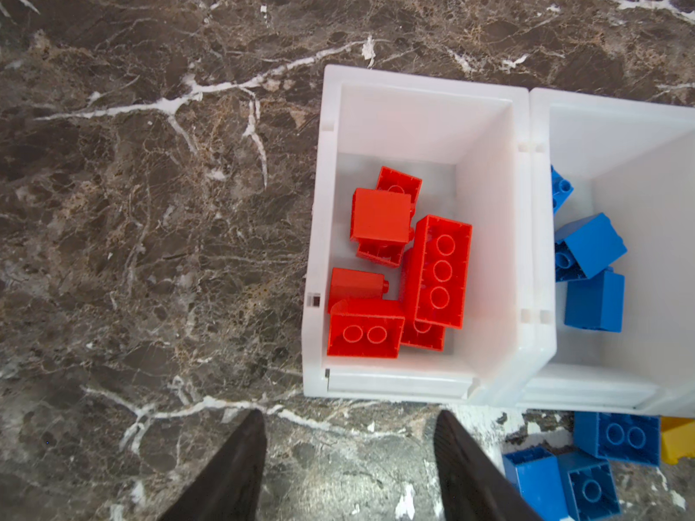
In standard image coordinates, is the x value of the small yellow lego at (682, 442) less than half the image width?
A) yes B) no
B) no
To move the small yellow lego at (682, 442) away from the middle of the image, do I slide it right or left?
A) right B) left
A) right
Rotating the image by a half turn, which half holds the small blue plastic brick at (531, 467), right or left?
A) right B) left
B) left
